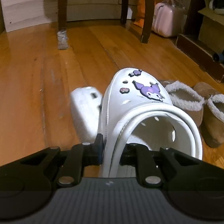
From where the picture was taken, the pink case at pixel column 169, row 22 is about 70 centimeters away.
From where the picture was taken, point column 210, row 121 is about 32 centimeters away.
From where the picture was taken, point column 151, row 15 is about 60 centimeters away.
